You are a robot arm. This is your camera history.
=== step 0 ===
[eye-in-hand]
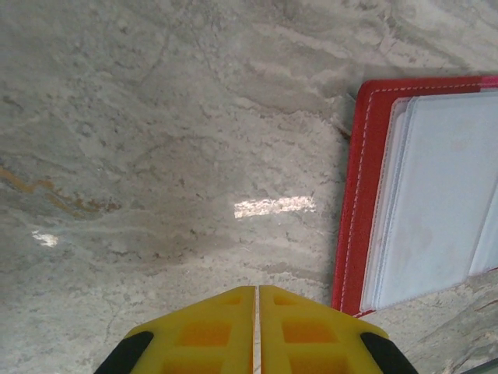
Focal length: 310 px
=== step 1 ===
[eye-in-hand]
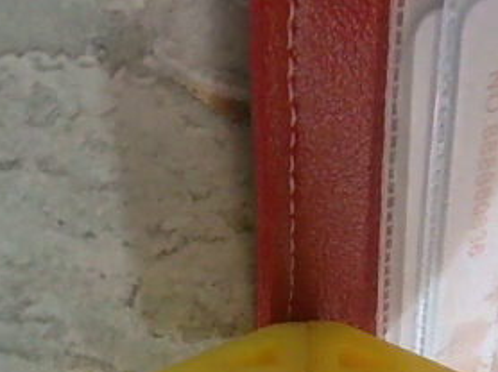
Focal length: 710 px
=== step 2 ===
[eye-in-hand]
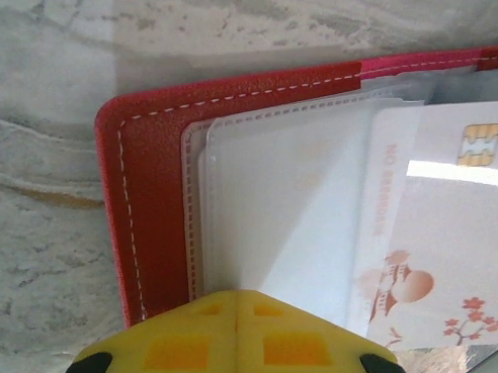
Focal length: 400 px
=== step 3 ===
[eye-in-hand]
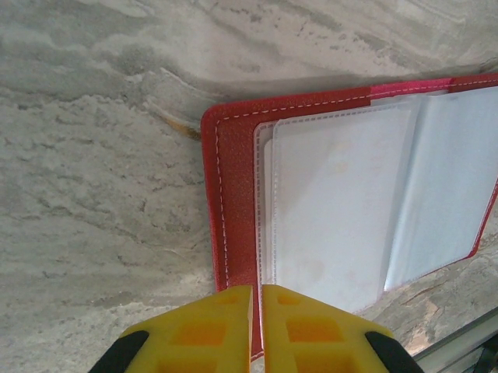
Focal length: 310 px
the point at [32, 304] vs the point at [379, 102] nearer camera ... point at [32, 304]
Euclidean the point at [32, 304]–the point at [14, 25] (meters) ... 0.07
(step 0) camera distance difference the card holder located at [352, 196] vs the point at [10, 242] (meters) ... 0.03
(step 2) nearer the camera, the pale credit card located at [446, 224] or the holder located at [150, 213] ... holder
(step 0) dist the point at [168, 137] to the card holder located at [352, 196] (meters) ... 0.07
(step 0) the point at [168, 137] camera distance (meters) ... 0.09
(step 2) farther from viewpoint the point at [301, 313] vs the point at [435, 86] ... point at [435, 86]
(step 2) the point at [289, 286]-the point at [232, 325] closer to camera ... point at [232, 325]
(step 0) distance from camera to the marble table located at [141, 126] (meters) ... 0.08
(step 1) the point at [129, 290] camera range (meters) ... 0.08
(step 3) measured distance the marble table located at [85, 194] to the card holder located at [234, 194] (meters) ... 0.04
